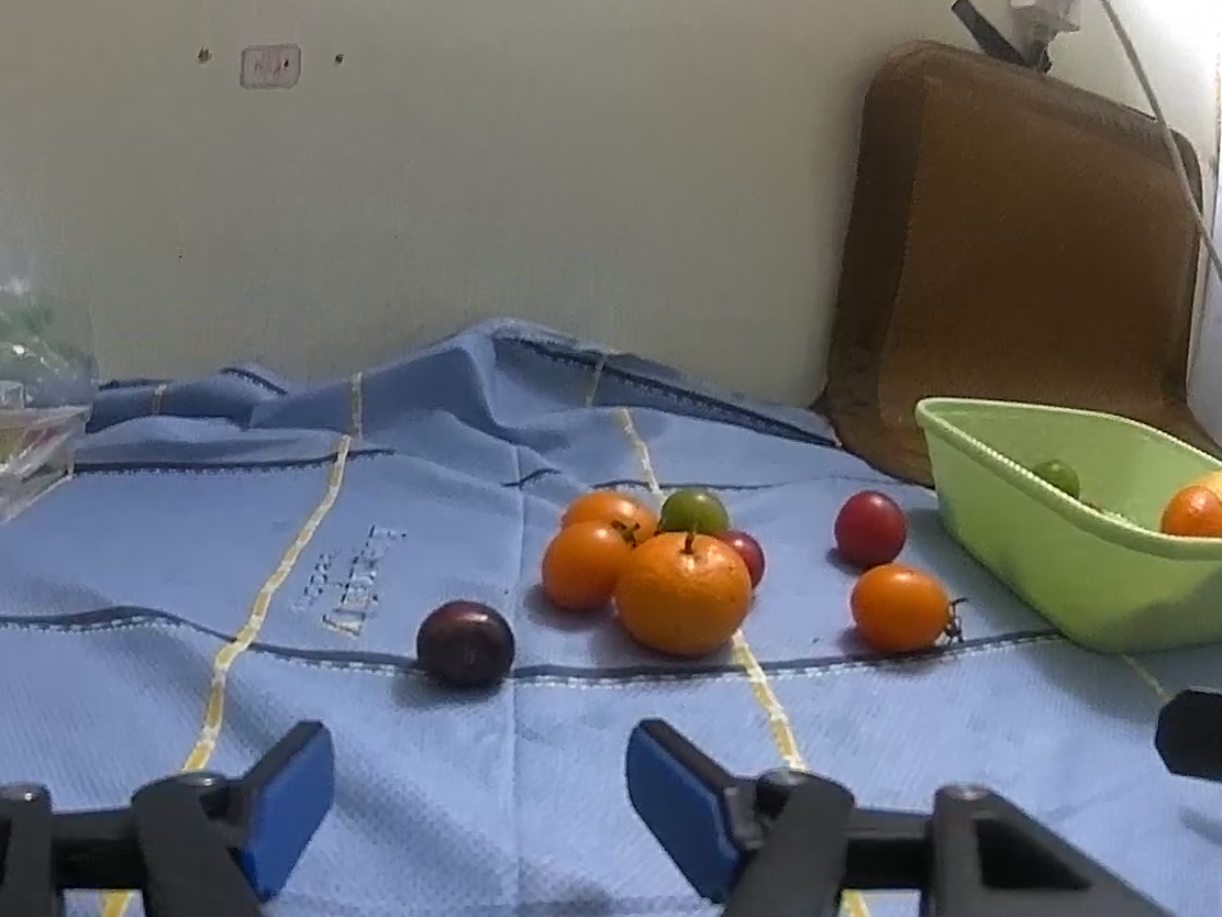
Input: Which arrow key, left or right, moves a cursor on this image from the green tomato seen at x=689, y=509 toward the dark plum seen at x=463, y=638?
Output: left
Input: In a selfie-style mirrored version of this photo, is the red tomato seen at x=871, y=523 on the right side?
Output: no
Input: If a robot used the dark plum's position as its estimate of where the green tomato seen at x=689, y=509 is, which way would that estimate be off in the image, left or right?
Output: left
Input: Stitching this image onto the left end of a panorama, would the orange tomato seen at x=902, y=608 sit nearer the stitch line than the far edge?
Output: yes
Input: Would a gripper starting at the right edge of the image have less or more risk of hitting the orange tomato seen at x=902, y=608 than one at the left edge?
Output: more
